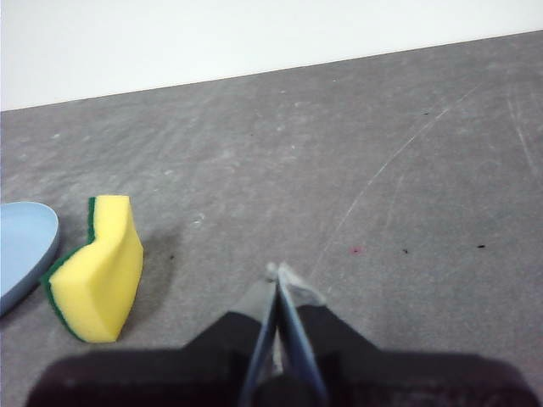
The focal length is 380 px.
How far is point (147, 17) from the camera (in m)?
0.727
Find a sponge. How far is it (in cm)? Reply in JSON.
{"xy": [91, 284], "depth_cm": 24.2}
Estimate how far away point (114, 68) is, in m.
0.800
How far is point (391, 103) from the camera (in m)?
0.523
